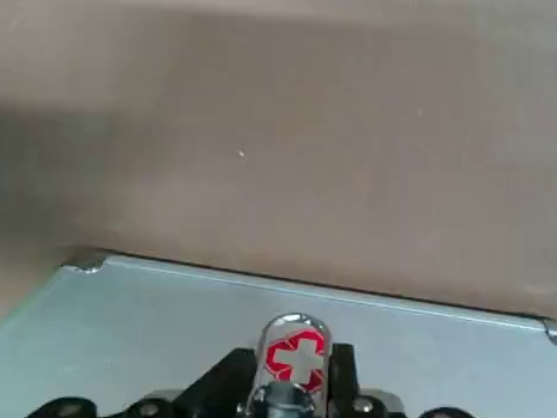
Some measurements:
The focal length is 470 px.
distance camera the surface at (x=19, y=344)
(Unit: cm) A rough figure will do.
17 cm
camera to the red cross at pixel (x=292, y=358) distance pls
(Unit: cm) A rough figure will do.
17 cm
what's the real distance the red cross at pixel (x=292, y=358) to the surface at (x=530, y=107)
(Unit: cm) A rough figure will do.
13 cm
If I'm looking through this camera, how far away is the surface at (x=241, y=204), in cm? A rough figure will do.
21 cm
